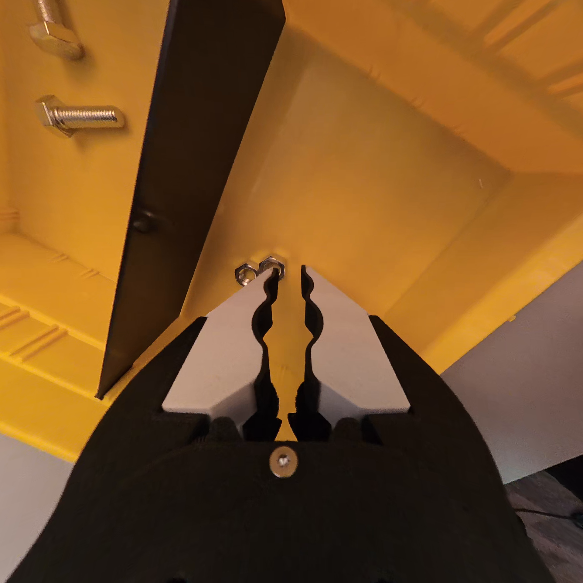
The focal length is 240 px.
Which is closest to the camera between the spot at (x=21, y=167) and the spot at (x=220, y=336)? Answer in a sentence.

When the spot at (x=21, y=167) and the spot at (x=220, y=336) are compared by distance to the camera, the closer is the spot at (x=220, y=336).

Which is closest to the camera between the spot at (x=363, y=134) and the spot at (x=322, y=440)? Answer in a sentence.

When the spot at (x=363, y=134) and the spot at (x=322, y=440) are compared by distance to the camera, the closer is the spot at (x=363, y=134).

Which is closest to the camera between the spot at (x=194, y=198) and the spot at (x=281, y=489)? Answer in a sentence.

When the spot at (x=194, y=198) and the spot at (x=281, y=489) are compared by distance to the camera, the closer is the spot at (x=281, y=489).

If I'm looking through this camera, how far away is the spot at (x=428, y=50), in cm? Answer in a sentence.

The distance between the camera and the spot at (x=428, y=50) comes out to 8.1cm.

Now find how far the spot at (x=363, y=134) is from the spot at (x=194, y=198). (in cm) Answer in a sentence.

The straight-line distance between the spot at (x=194, y=198) and the spot at (x=363, y=134) is 9.0cm.

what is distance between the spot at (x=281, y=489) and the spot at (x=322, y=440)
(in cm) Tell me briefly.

Straight-line distance, the spot at (x=281, y=489) to the spot at (x=322, y=440): 13.3cm.

